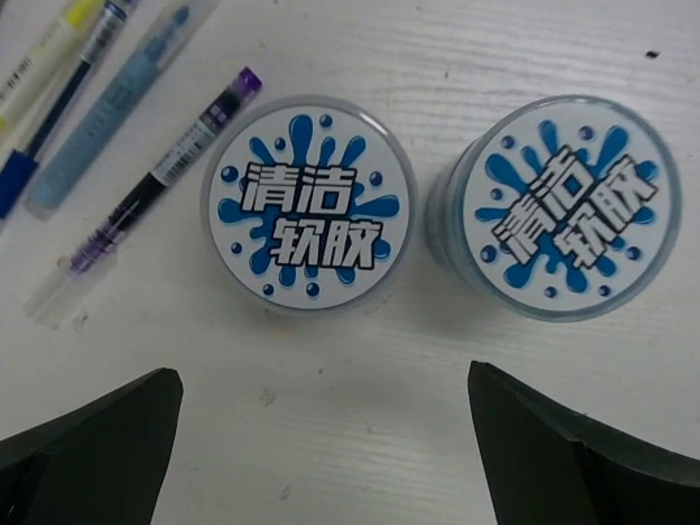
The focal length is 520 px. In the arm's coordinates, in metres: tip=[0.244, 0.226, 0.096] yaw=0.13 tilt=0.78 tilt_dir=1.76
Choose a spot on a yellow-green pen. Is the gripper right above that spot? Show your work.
Yellow-green pen: at (39, 65)
Spot straight below the gripper: (341, 338)
Gap right in the image: about -0.125 m
Gap up in the image: about 0.117 m
Image right, in the arm's axes = (cos(yaw), sin(yaw)) = (cos(0.13), sin(0.13)) = (0.992, 0.130)
Image up, in the arm's axes = (-sin(yaw), cos(yaw)) = (-0.130, 0.992)
Move = gap right * image right + gap up * image up = -0.125 * (0.992, 0.130) + 0.117 * (-0.130, 0.992) = (-0.139, 0.100) m
Target = tip + move = (0.244, 0.226) + (-0.139, 0.100) = (0.105, 0.326) m
Length of the move = sqrt((-0.139)^2 + 0.100^2) = 0.171 m
Lined up (within 0.02 m)? 0.171 >= 0.02, so no
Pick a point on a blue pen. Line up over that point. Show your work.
Blue pen: at (180, 18)
Spot straight below the gripper: (341, 338)
Gap right in the image: about -0.064 m
Gap up in the image: about 0.132 m
Image right, in the arm's axes = (cos(yaw), sin(yaw)) = (cos(0.13), sin(0.13)) = (0.992, 0.130)
Image up, in the arm's axes = (-sin(yaw), cos(yaw)) = (-0.130, 0.992)
Move = gap right * image right + gap up * image up = -0.064 * (0.992, 0.130) + 0.132 * (-0.130, 0.992) = (-0.081, 0.123) m
Target = tip + move = (0.244, 0.226) + (-0.081, 0.123) = (0.163, 0.349) m
Length of the move = sqrt((-0.081)^2 + 0.123^2) = 0.147 m
Already lined up (within 0.02 m)? 0.147 >= 0.02, so no
